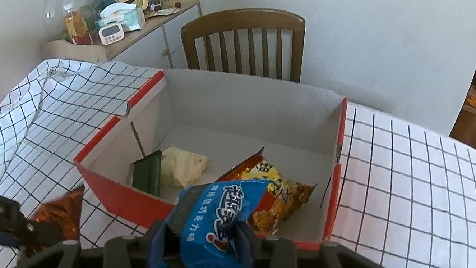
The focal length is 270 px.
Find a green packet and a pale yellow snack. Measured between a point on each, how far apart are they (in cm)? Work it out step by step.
Green packet: at (147, 172), depth: about 35.7 cm
Pale yellow snack: at (185, 165), depth: about 35.6 cm
Offset across the image: about 5.2 cm
Depth offset = 35.7 - 35.6 = 0.1 cm
Straight-line distance = sqrt(offset across the image^2 + depth offset^2) = sqrt(5.2^2 + 0.1^2) = 5.2 cm
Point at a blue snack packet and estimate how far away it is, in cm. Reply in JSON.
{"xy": [217, 221], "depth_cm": 12.4}
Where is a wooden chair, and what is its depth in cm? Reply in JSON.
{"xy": [251, 19], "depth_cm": 84.3}
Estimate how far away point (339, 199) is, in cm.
32.3
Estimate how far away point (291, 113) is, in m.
0.355
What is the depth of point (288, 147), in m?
0.396
